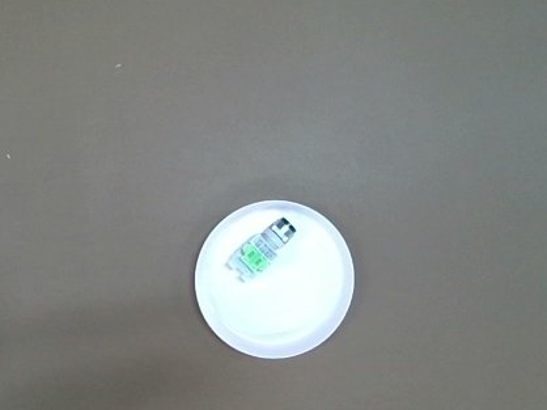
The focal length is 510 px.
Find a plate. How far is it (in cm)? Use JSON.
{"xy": [279, 313], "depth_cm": 60.4}
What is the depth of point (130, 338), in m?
0.613
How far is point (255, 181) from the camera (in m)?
0.592
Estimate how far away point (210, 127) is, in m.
0.587
